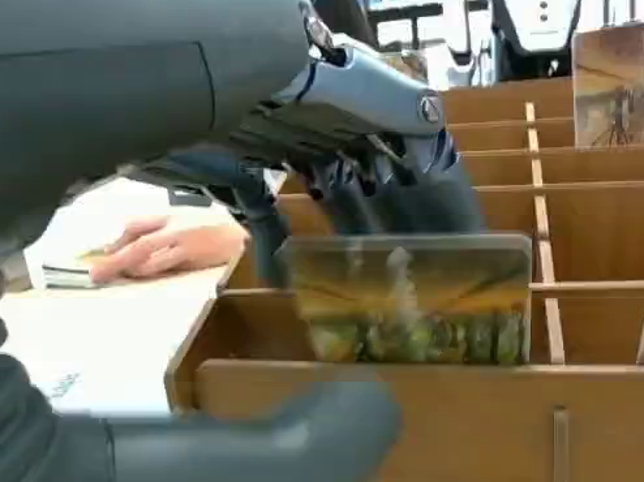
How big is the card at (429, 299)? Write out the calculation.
Actual size ≈ 5.5 cm
Opposite edges: (296, 299), (529, 299)
Apparent size = 529 - 296 = 233 px
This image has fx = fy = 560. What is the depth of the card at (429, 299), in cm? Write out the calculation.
Depth = focal length * actual size / apparent size = 560 * 5.5 / 233 = 13.2 cm
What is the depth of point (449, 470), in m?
0.138
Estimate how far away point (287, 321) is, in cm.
16.7
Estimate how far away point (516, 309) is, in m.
0.126
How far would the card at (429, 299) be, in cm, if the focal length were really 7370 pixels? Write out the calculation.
Depth = focal length * actual size / apparent size = 7370 * 5.5 / 233 = 174.0 cm
